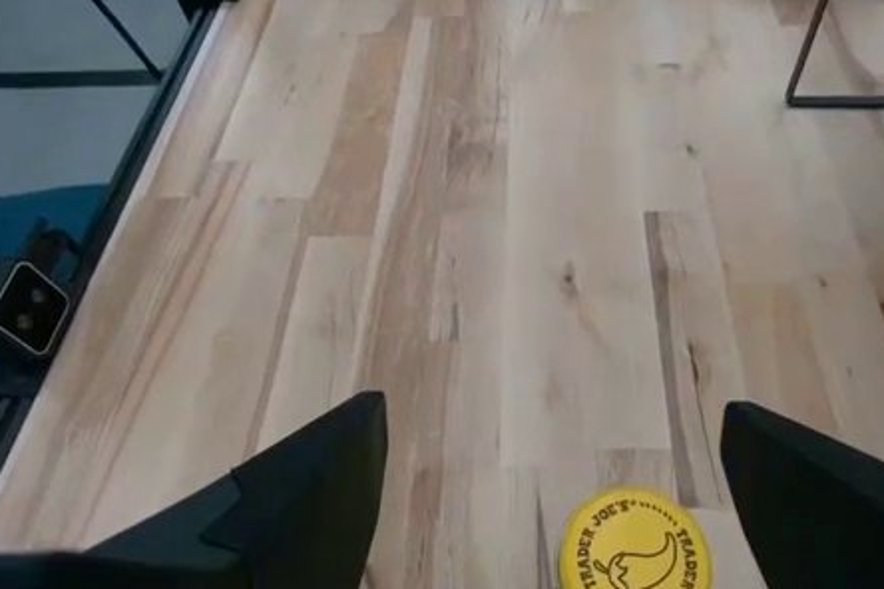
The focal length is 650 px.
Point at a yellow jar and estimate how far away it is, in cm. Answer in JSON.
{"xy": [636, 560], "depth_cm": 20.4}
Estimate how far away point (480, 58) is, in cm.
52.8
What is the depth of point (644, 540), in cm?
20.7
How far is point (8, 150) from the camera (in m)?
1.64
